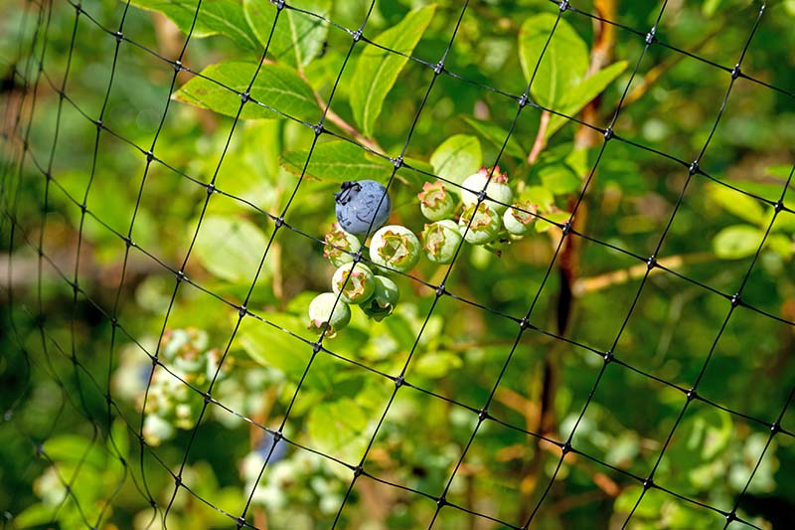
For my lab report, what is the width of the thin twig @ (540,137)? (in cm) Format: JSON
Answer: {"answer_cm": 0.3}
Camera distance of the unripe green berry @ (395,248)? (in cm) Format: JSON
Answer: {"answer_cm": 32.6}
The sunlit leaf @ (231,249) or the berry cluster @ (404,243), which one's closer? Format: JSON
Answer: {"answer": "berry cluster"}
